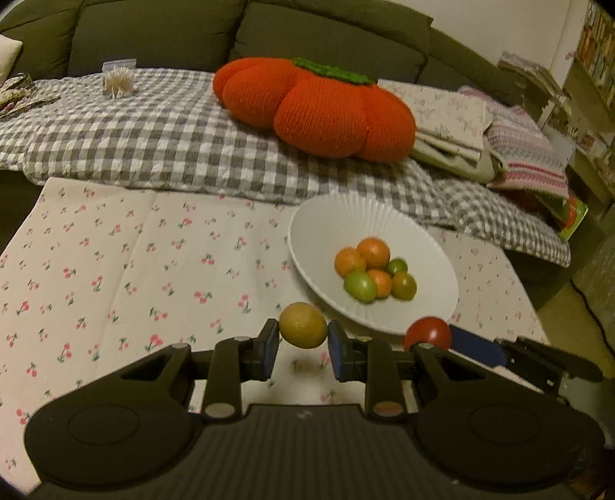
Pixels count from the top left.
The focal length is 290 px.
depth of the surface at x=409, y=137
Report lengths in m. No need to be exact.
Depth: 0.41 metres.

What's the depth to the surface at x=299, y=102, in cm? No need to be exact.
It's about 34 centimetres away.

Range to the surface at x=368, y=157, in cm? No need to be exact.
41 centimetres, roughly.

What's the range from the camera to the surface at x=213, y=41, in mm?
622 millimetres, roughly.

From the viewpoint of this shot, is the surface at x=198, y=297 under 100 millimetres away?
no

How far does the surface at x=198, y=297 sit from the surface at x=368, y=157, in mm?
roughly 314 millimetres

